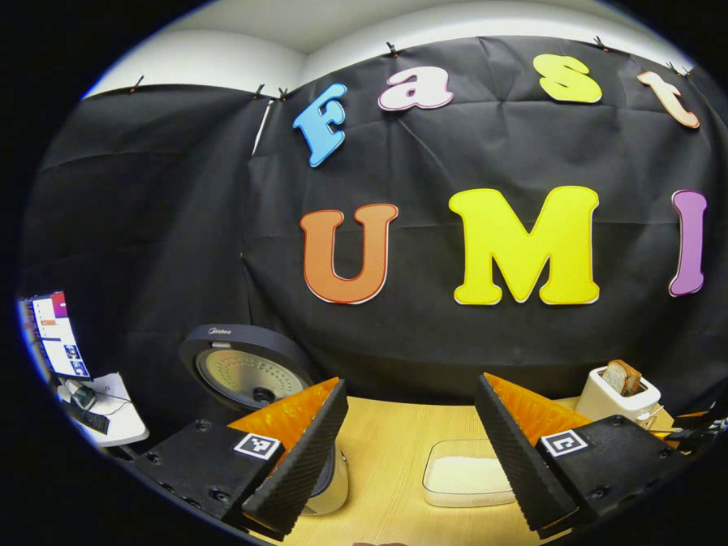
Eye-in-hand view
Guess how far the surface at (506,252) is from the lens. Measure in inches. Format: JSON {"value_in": 18.5}
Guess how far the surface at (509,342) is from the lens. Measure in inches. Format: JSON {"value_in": 19.0}
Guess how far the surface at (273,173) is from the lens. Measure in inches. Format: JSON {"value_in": 34.5}
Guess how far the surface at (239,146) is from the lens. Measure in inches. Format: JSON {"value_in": 33.9}
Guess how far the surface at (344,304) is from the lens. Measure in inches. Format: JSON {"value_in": 27.7}
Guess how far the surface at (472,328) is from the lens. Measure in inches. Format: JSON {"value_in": 20.7}
